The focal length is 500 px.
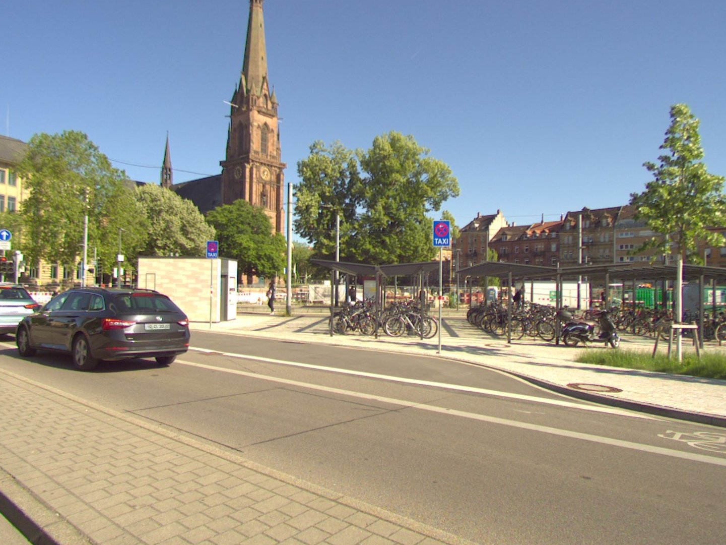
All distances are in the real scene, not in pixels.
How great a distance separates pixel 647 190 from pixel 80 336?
42.1ft

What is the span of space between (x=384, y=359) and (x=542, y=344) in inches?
296

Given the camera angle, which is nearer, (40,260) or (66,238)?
(66,238)

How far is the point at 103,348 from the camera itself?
26.3 feet

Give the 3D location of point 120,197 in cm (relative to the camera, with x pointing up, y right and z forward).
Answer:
(916, -3040, 6187)

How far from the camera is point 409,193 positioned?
60.6 meters

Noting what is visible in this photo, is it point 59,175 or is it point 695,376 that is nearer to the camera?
point 695,376

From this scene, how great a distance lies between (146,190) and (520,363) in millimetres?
71187

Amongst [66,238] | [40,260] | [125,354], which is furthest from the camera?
[40,260]

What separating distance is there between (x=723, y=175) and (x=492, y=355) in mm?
6301

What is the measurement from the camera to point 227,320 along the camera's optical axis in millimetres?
23450

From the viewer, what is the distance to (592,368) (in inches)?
420

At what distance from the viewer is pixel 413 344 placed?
50.3ft

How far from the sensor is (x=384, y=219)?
57.1 metres

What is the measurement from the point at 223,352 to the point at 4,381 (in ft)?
19.7

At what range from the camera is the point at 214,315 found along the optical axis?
856 inches

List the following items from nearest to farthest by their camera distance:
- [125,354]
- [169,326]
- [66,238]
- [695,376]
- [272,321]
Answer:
[125,354]
[169,326]
[695,376]
[272,321]
[66,238]

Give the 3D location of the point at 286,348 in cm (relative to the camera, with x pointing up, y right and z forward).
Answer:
(-198, -207, 1345)

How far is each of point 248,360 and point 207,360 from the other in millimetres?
893

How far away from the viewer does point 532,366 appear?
34.6 feet

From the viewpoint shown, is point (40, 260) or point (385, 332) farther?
point (40, 260)

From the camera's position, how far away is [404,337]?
17.5m

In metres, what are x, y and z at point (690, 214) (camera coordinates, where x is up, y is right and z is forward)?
(1.26, 7.22, 11.41)
